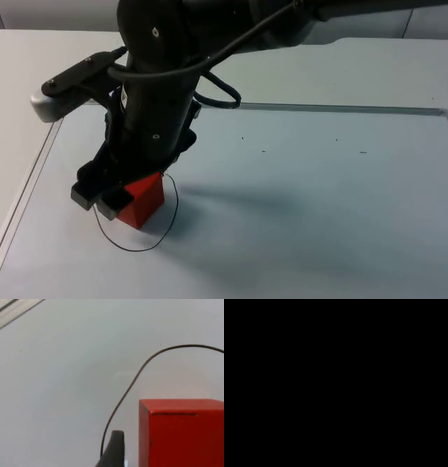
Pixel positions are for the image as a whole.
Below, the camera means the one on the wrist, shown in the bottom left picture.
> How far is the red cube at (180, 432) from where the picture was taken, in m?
0.097 m.
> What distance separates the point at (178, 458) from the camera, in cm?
9.8 cm.
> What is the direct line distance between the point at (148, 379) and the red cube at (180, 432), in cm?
5.9 cm.
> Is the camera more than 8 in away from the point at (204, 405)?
No.
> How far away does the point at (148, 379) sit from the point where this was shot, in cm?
14.9 cm.
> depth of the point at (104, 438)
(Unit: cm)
15.2 cm.
